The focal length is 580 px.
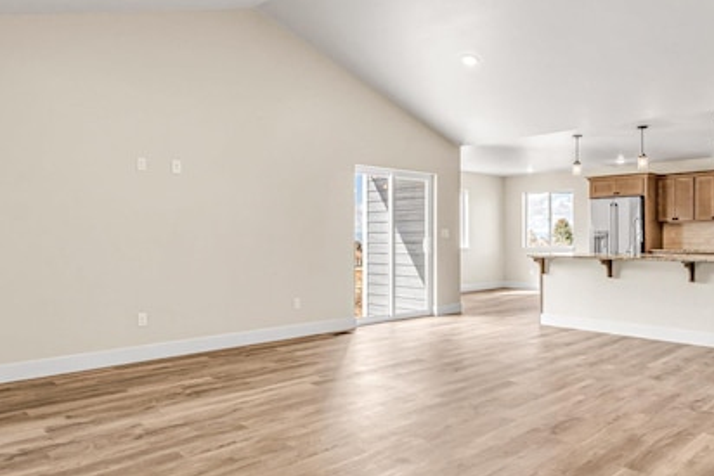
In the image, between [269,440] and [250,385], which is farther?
[250,385]

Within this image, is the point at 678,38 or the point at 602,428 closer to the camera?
the point at 602,428

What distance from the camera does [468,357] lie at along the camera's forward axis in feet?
17.1

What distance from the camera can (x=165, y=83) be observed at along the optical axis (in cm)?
553

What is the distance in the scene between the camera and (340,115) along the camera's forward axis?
6760 millimetres

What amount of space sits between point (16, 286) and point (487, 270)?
29.5 feet

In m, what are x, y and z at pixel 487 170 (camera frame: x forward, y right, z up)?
(11.29, 2.61, 1.34)

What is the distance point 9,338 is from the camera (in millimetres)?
4793

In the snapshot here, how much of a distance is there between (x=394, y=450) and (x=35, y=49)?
4.19m

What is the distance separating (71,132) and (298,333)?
2890 millimetres

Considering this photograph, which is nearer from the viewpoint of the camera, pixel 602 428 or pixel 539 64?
pixel 602 428

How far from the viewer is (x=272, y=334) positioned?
20.3 feet

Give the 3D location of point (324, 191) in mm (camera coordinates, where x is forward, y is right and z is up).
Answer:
(6618, -341, 530)

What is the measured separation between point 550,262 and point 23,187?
5.42 meters

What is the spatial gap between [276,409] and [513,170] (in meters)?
8.49

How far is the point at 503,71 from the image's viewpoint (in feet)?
18.7

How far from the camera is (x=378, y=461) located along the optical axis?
2900 mm

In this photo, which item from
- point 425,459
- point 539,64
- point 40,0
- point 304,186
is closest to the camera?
point 425,459

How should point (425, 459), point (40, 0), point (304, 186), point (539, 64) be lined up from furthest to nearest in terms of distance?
point (304, 186) → point (539, 64) → point (40, 0) → point (425, 459)

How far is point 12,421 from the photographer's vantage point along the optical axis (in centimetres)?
379

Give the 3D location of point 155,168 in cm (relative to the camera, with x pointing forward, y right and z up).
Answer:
(548, -181, 63)

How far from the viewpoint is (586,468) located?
2702 mm

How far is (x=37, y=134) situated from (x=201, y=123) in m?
1.38
